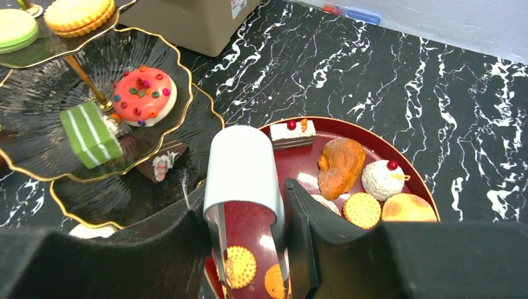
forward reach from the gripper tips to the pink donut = 14.3 centimeters
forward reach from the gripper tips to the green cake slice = 9.8 centimeters
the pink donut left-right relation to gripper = left
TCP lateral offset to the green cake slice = 15.7 centimeters to the left
